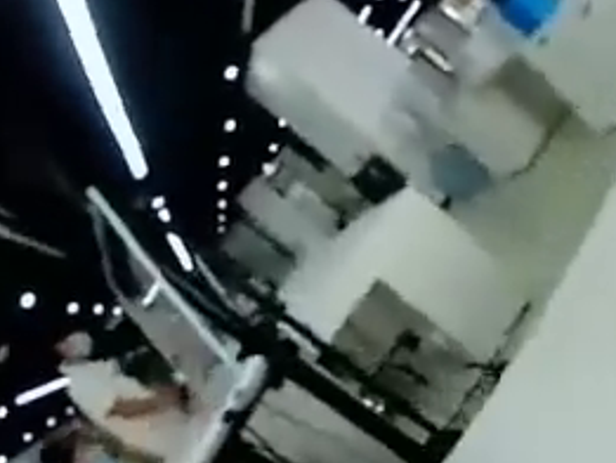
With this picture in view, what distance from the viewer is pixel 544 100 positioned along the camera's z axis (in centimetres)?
324.8

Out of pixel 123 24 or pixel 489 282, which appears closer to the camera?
pixel 489 282

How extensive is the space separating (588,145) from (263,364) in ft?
9.40

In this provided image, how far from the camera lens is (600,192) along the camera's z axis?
6.910 feet

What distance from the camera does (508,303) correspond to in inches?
76.17

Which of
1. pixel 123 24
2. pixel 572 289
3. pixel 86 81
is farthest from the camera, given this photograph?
pixel 123 24

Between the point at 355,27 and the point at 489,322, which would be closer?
the point at 489,322

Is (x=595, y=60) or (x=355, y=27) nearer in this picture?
(x=595, y=60)

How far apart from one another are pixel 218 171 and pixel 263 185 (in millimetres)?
503

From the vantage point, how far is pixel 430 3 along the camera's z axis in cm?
487.8

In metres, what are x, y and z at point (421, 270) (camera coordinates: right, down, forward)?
(0.436, 0.148, 1.870)

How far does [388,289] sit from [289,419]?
62.1 centimetres

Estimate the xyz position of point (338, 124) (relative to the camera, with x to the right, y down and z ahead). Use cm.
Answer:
(25.9, -97.8, 441.5)

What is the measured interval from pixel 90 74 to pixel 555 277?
2723mm

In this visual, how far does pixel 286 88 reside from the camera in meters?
4.52

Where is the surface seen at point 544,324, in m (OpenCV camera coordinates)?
(0.228, 0.088, 0.434)

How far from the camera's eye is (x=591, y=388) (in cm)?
31.2

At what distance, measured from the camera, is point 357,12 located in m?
4.83

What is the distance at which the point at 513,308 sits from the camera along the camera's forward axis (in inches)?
76.32

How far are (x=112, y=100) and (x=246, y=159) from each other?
2232 mm

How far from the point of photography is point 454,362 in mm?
1974

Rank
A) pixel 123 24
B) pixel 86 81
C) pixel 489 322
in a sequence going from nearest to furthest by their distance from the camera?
pixel 489 322
pixel 86 81
pixel 123 24

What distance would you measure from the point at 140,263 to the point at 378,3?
16.705ft
